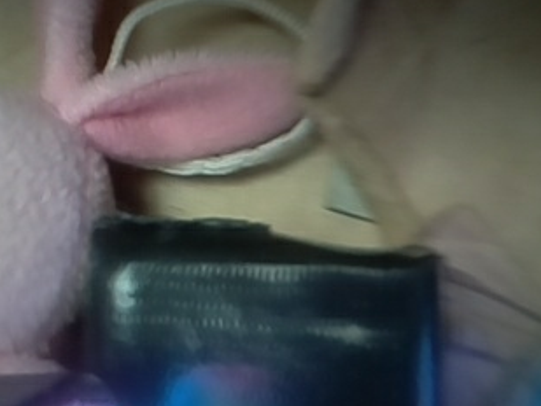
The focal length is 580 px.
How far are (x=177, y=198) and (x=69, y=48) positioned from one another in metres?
0.027

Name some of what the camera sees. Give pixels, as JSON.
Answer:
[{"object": "black box", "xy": [266, 396]}]

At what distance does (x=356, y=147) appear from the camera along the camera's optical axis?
8.4cm

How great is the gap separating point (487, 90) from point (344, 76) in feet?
0.069

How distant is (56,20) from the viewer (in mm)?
87

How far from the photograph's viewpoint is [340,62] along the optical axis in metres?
0.083

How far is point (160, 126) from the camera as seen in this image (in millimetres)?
82

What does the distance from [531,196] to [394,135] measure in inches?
0.85

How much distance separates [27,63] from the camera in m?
0.092

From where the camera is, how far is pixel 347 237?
83 millimetres

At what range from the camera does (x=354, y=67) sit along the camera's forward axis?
84 millimetres

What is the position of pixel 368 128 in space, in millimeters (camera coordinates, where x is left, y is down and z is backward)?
(-14, -11, -83)

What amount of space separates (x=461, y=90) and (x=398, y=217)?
0.069 feet

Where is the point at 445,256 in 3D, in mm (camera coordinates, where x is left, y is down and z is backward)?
(-25, 8, -80)

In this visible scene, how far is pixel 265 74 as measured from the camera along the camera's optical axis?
83 millimetres
